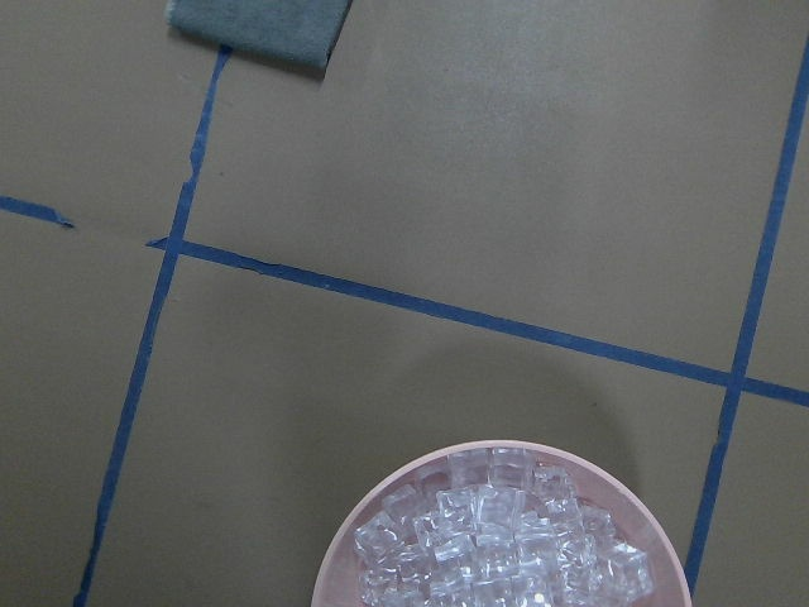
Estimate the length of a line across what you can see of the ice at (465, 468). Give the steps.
Real size: about 2.2 cm
Edges: (451, 470), (488, 465)
Apparent size = sqrt((488 - 451)^2 + (470 - 465)^2) = 37 px
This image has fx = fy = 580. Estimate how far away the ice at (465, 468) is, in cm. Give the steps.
Distance = focal length * real size / apparent size = 580 * 2.2 / 37 = 34.5 cm
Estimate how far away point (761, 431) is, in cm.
40.2
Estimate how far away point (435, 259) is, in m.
0.411
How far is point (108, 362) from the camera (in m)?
0.415
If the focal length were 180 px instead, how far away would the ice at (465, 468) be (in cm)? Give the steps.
Distance = focal length * real size / apparent size = 180 * 2.2 / 37 = 10.7 cm
